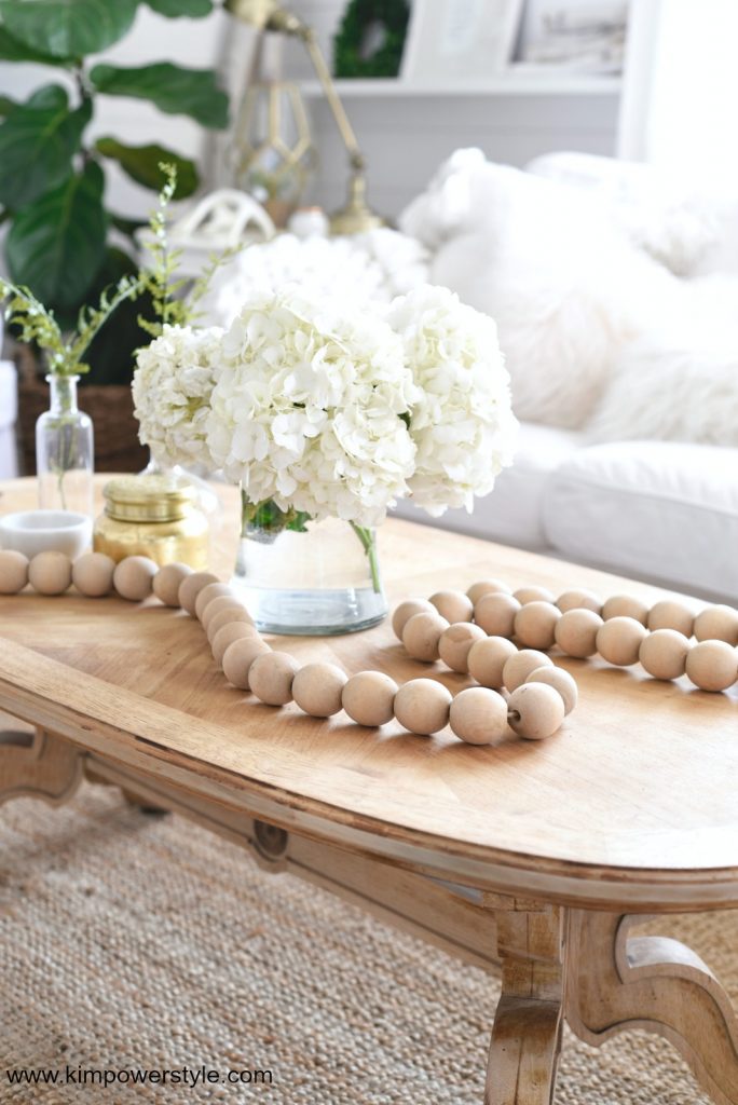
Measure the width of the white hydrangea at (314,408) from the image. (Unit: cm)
17 cm

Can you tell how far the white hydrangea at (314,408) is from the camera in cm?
155 cm

